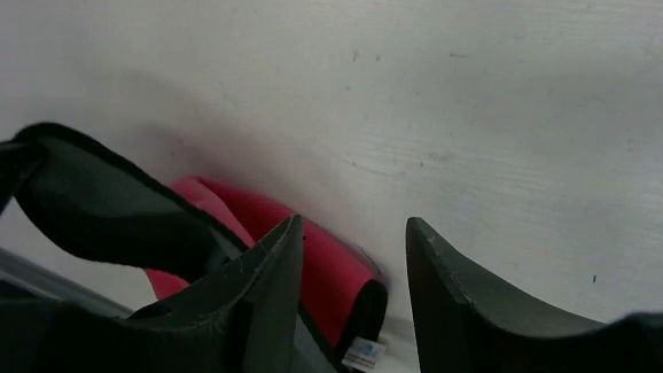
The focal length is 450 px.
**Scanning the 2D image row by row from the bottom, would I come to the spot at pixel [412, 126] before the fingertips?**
no

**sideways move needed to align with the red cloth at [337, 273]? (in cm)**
left 1.2 centimetres

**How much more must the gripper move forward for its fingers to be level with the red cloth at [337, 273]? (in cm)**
approx. 5.9 centimetres

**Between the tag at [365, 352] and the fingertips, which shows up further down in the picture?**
the tag at [365, 352]

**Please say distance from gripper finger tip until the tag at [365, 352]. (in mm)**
approx. 199 millimetres

